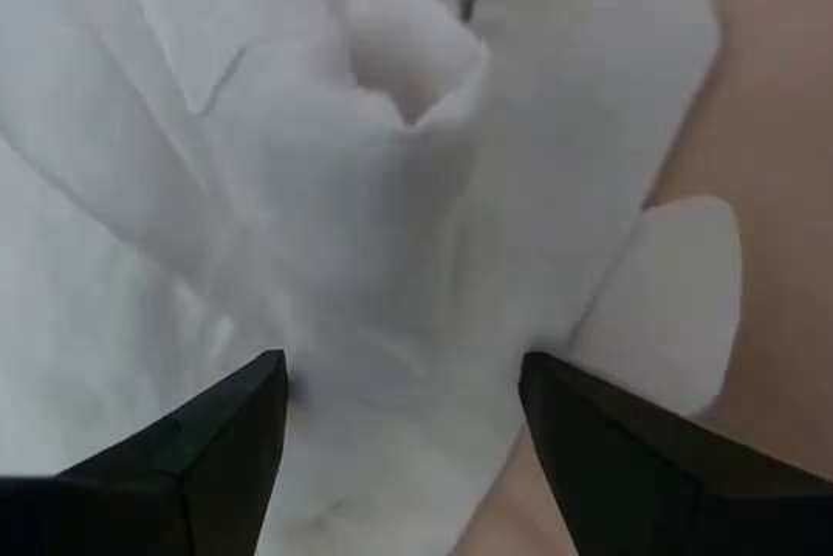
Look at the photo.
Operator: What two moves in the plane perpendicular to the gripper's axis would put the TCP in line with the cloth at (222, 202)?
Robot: left by 0.047m, up by 0.029m
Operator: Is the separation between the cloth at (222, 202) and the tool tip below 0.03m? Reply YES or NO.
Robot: NO
